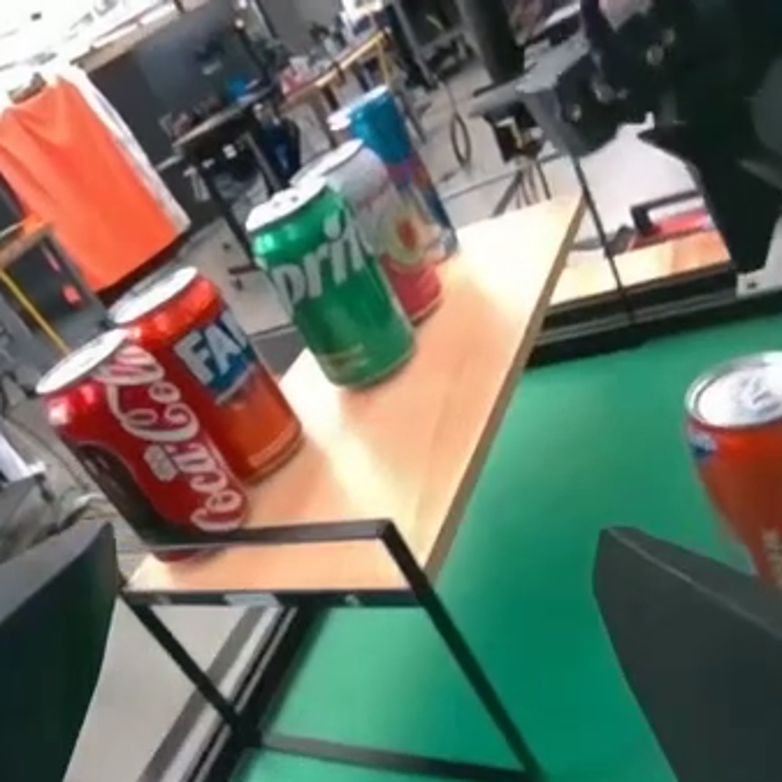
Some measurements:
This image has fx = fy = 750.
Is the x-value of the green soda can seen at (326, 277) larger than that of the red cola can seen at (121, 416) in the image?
yes
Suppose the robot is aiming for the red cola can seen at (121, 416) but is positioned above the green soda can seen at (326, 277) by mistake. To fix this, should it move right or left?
left
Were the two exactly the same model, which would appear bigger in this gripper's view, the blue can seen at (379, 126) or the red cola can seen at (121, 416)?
the red cola can
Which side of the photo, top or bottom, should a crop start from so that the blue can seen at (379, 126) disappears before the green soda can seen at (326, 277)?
top
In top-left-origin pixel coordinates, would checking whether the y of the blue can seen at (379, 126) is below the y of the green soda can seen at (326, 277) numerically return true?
yes
